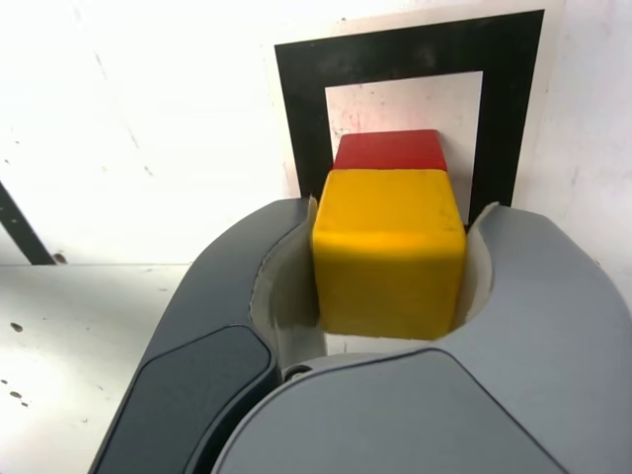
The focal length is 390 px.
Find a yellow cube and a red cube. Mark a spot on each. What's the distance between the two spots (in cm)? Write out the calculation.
Yellow cube: at (389, 248), depth ≈ 9.9 cm
Red cube: at (387, 149), depth ≈ 14.8 cm
Gap in the image plane ≈ 3.8 cm
Depth gap = 14.8 - 9.9 = 4.9 cm
Distance = √(gap in the image plane² + depth gap²) = √(3.8² + 4.9²) = 6.2 cm
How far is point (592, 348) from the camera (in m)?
0.06
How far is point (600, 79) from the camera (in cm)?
14.2
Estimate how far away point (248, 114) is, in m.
0.17
